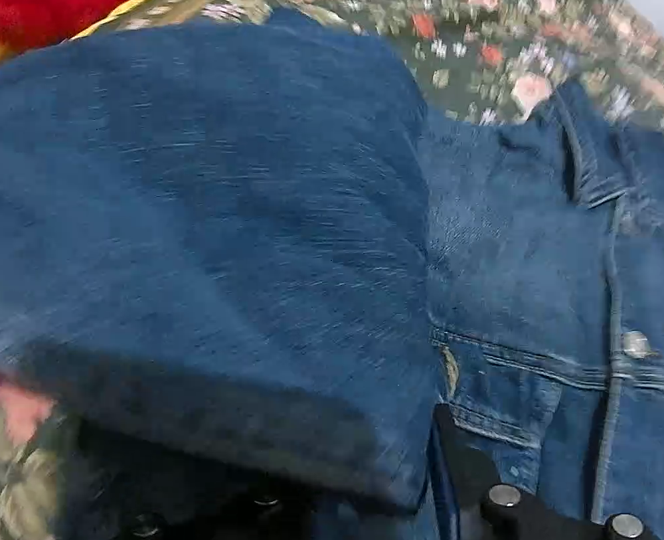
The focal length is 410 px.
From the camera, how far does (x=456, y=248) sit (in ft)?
0.549

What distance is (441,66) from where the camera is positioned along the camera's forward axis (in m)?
0.257

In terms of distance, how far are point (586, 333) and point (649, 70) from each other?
1.651ft

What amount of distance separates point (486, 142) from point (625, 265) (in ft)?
0.378

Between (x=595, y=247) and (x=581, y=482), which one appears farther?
(x=595, y=247)

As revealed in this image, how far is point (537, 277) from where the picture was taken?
181mm

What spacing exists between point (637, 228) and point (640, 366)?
111 mm

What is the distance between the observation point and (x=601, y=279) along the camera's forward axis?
0.191 meters

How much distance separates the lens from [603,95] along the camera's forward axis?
0.873 ft

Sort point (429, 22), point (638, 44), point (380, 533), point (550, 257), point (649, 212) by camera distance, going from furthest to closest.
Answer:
point (638, 44) → point (429, 22) → point (649, 212) → point (550, 257) → point (380, 533)

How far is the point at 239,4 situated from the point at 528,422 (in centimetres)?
25.8

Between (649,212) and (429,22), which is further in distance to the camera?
(429,22)

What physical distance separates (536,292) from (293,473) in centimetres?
14.9

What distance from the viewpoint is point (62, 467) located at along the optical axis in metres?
0.094

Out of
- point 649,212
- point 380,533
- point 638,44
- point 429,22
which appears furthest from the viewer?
point 638,44

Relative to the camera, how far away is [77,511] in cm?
9.1

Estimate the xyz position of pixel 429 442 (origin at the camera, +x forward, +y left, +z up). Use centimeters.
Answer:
(9.5, -2.4, -4.4)

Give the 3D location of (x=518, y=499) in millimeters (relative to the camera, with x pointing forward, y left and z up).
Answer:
(66, -36, -45)

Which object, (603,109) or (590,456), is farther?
(603,109)

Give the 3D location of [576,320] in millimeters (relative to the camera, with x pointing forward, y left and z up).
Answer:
(176, -121, -23)

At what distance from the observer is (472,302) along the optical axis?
0.544 feet

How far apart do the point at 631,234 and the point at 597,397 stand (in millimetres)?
127

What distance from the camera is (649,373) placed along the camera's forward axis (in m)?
0.159
